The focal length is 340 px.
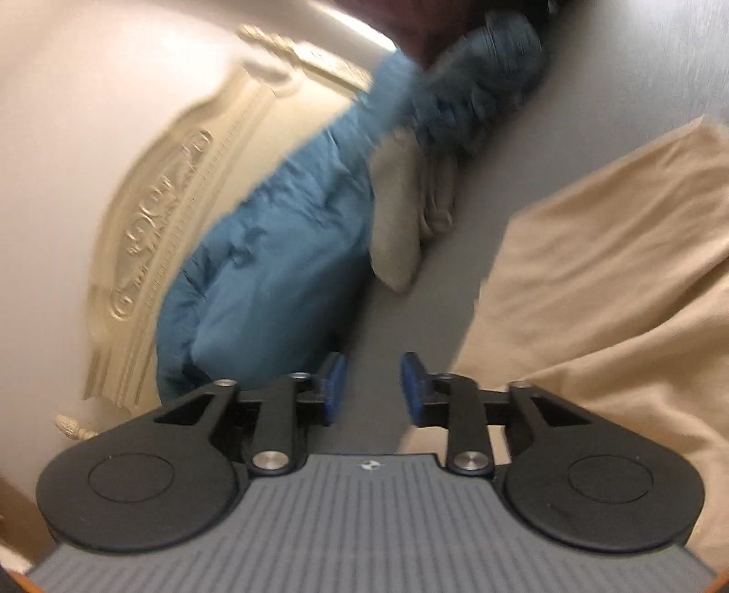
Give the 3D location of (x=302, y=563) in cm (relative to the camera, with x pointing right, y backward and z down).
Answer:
(-0.9, -3.4, 3.7)

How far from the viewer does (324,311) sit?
25.79 inches

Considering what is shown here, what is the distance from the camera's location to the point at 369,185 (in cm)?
69.6

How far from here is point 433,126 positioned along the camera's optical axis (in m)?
0.432

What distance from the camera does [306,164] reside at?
3.029 ft

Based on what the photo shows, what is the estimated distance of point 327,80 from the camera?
138.5 cm

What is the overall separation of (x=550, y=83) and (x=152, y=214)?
137.6 centimetres

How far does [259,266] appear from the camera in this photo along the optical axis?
2.301ft

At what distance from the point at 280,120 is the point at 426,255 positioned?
112.3 centimetres

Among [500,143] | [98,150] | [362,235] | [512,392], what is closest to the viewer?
[512,392]

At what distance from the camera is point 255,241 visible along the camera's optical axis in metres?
0.760

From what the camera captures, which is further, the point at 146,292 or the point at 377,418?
the point at 146,292

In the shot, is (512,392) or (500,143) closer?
(512,392)

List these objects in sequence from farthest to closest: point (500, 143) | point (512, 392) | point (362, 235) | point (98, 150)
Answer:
point (98, 150) > point (362, 235) > point (500, 143) > point (512, 392)

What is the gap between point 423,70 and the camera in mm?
657

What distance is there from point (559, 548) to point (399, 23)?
75.3cm

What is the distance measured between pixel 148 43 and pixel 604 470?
6.334ft

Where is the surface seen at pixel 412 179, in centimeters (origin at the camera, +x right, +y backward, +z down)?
(5.9, -48.5, -16.3)

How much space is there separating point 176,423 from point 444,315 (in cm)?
39.0

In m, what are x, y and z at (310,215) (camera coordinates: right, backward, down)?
(-0.140, -0.752, -0.167)

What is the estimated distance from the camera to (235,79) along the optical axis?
3.995 ft

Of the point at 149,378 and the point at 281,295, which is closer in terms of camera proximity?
the point at 281,295

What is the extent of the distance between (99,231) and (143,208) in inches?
8.99
